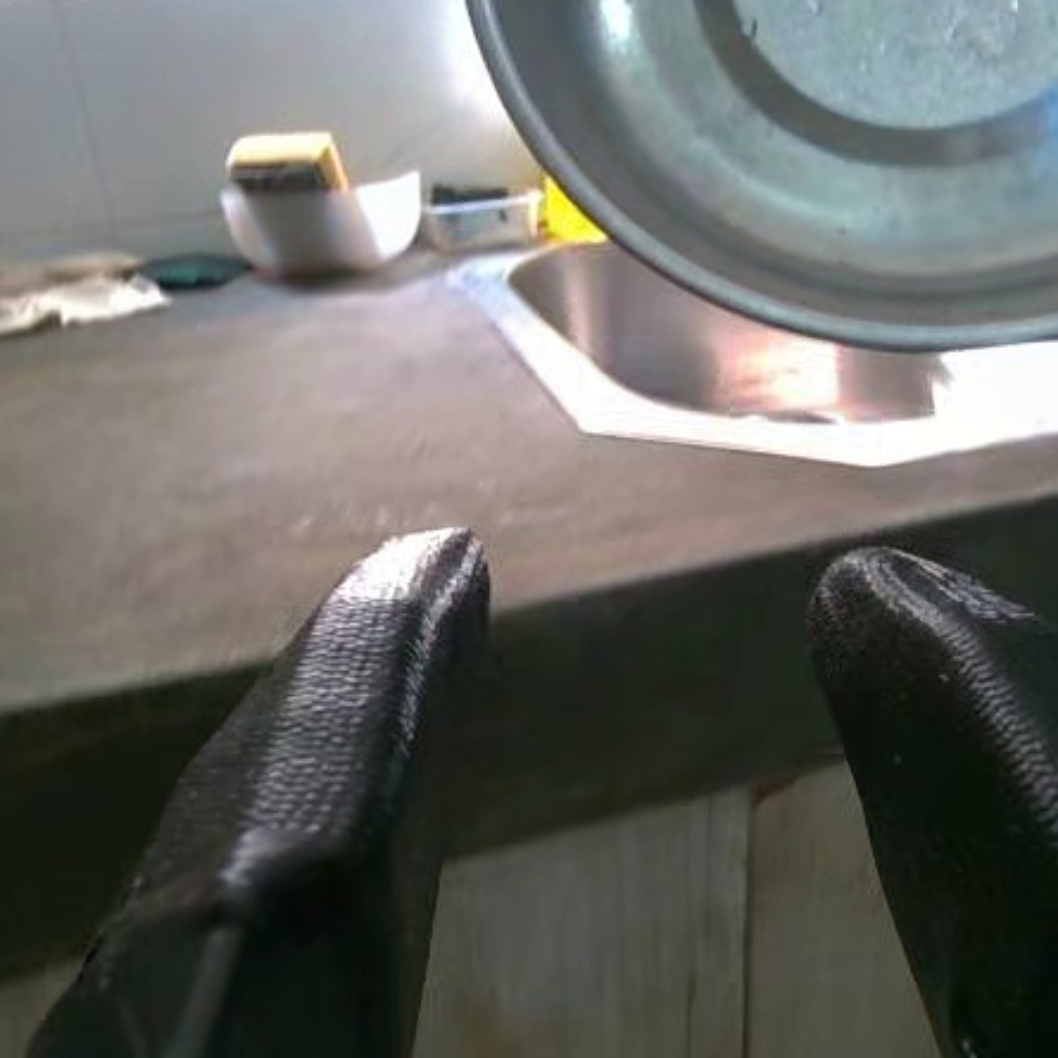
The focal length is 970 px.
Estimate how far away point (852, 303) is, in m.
0.15
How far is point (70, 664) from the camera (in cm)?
19.9
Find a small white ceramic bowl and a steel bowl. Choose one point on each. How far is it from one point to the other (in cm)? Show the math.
Small white ceramic bowl: pixel (288, 231), depth ≈ 59.5 cm
Steel bowl: pixel (892, 131), depth ≈ 16.7 cm
Offset across the image ≈ 25.5 cm
Depth offset = 59.5 − 16.7 = 42.8 cm
Distance = √(offset across the image² + depth offset²) = √(25.5² + 42.8²) = 49.8 cm
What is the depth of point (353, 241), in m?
0.60
